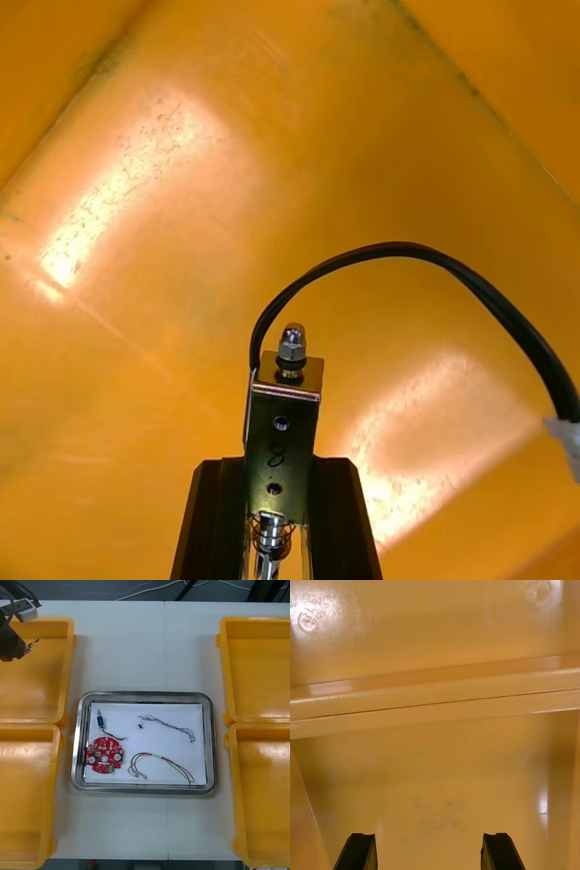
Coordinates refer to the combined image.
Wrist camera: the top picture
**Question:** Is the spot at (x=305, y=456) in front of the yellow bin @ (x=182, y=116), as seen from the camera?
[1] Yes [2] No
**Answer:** 1

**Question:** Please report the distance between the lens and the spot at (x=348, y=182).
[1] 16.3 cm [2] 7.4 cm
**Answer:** 1

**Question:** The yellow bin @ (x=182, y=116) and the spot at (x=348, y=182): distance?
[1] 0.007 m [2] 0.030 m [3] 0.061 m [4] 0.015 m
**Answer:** 3

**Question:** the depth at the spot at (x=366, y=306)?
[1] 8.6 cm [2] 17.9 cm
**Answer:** 2

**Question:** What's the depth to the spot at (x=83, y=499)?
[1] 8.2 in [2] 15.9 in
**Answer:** 1

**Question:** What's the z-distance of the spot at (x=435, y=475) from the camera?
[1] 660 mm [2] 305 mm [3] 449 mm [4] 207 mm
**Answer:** 4

